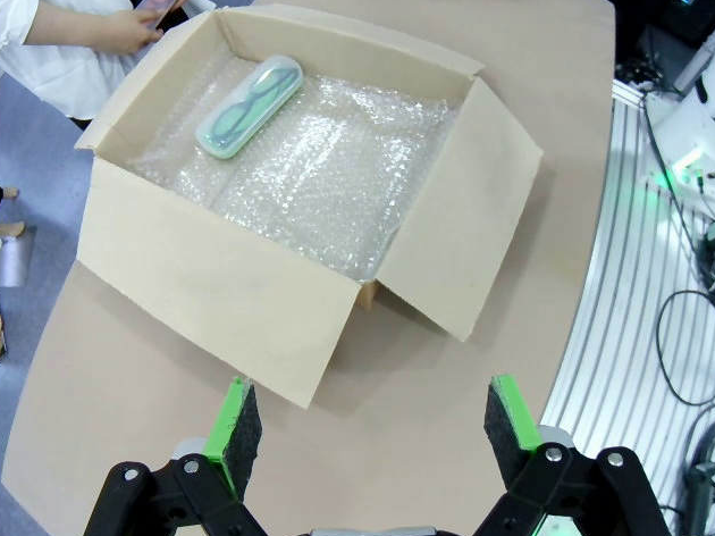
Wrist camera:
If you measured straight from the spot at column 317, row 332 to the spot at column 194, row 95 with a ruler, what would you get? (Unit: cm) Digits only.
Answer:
37.2
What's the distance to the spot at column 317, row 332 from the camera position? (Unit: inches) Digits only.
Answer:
13.5
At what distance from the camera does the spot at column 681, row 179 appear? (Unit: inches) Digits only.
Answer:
23.7
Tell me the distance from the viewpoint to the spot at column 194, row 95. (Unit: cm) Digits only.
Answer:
49.2
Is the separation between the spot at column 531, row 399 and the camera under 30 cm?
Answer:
No
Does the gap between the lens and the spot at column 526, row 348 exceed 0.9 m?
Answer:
No
